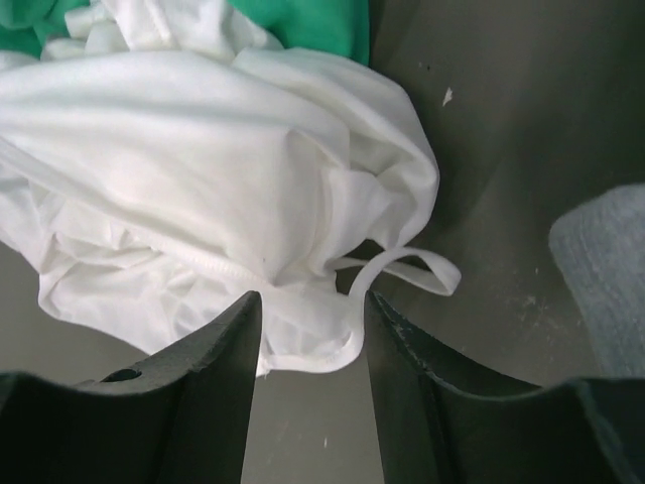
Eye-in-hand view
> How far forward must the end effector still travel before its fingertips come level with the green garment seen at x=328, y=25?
~7.2 centimeters
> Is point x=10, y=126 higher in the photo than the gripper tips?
Yes
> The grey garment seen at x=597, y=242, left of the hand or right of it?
Right
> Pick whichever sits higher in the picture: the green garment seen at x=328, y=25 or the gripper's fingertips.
The green garment seen at x=328, y=25
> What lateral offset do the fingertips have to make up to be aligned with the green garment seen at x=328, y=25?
Right by 0.6 centimeters
